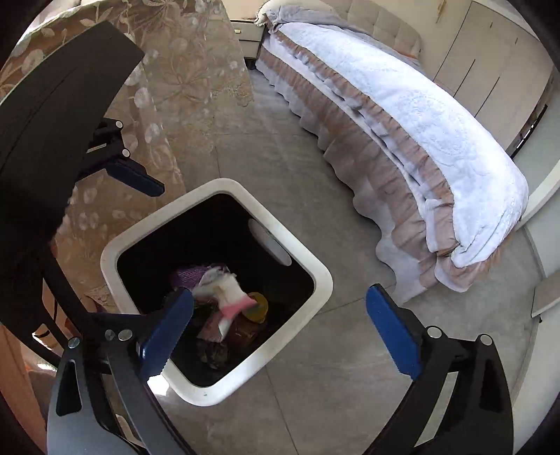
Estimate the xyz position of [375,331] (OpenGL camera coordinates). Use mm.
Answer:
(264, -277, -500)

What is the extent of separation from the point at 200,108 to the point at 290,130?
68.8cm

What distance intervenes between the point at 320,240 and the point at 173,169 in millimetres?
464

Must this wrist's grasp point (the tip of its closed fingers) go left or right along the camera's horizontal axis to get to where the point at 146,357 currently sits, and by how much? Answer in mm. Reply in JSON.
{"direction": "left", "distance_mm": 48}

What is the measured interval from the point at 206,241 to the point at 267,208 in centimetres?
33.4

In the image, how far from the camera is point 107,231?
26.2 cm

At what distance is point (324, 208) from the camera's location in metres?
0.697

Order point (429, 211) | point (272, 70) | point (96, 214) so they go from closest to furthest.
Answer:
point (96, 214) < point (429, 211) < point (272, 70)

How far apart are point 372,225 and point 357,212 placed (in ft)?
0.224

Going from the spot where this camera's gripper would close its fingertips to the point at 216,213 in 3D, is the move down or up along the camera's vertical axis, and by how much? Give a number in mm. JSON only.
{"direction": "up", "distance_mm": 60}

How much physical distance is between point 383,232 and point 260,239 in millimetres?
471

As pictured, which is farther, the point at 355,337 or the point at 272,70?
the point at 272,70

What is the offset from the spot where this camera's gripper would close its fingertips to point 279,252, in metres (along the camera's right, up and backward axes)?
(0.000, 0.007, -0.150)

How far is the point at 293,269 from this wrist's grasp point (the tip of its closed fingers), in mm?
140

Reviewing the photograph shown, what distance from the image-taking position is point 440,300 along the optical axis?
598mm

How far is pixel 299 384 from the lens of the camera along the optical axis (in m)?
0.395

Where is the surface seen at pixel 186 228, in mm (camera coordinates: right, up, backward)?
(-125, 2, -273)

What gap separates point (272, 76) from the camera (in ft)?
3.833

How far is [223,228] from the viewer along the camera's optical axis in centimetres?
33.8

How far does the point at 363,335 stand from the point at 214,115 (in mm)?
616

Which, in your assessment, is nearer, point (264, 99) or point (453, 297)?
point (453, 297)

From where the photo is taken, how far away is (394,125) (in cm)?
44.9

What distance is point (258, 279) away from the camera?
0.381 metres

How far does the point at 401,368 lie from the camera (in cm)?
6.5

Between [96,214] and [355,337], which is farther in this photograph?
[355,337]

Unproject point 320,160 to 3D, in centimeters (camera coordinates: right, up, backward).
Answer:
(17.1, 28.6, -84.1)

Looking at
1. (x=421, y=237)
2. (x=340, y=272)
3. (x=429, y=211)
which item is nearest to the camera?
(x=429, y=211)
